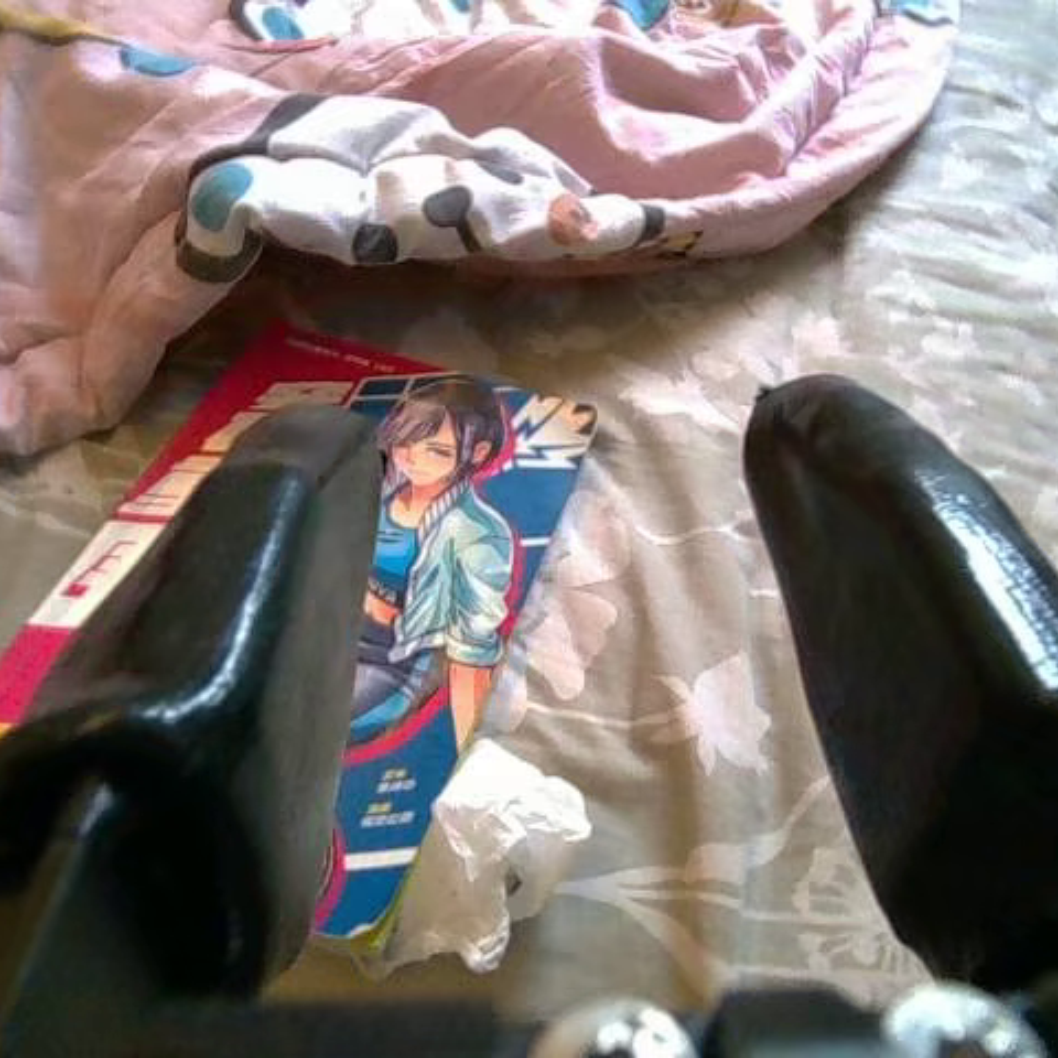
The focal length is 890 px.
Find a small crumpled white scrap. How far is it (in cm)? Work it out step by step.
Pixel: (486, 849)
Edge pixels: (424, 958), (541, 771)
Apparent span = sqrt((541 - 424)^2 + (958 - 771)^2) = 221 px
True span: about 5.4 cm
Depth = focal length * true span / apparent span = 890 * 5.4 / 221 = 21.7 cm
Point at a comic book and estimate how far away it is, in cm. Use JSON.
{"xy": [435, 596], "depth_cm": 29.1}
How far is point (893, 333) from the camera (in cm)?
40.2
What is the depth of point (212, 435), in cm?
32.0
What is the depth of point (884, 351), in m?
0.40
